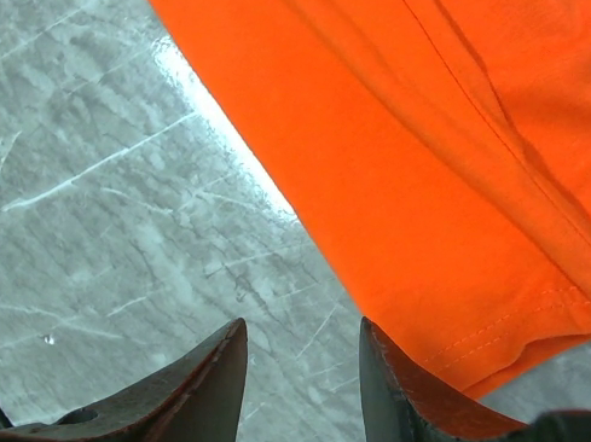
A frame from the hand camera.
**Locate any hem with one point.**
[534, 315]

